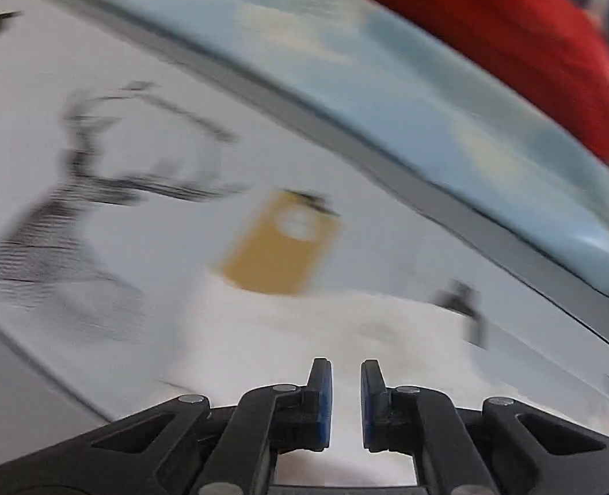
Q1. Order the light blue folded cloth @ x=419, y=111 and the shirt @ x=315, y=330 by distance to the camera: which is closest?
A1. shirt

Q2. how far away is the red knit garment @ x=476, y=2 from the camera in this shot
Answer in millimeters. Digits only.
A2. 497

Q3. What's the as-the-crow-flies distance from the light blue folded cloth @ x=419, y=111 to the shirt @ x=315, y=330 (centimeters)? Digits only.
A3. 32.4

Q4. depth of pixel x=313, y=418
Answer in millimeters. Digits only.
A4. 98

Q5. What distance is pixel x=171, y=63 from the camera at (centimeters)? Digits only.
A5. 42.1

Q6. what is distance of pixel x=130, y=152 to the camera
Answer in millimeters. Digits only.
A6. 334

